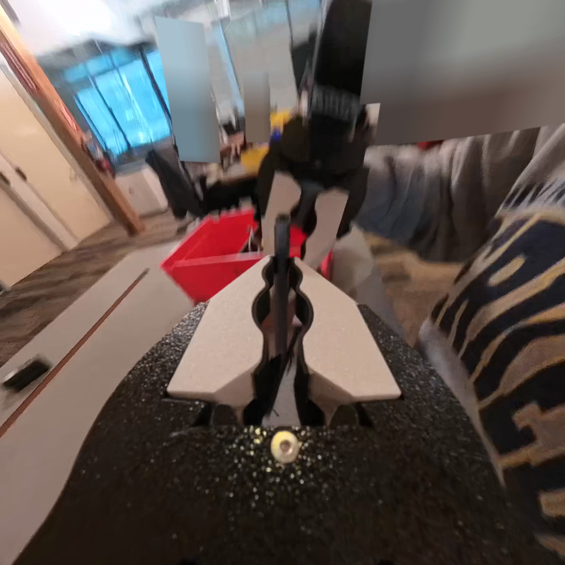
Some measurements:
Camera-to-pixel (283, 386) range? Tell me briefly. Close to 29.3 cm.
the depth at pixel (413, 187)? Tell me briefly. I'd estimate 29.8 cm.
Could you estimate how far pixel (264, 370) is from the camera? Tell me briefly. Roughly 7.4 cm from the viewpoint.
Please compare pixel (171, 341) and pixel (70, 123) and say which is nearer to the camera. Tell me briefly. Pixel (171, 341) sits closer.
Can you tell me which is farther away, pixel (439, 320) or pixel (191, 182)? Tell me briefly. pixel (191, 182)
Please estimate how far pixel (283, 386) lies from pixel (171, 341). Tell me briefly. Roughly 24.4 cm.
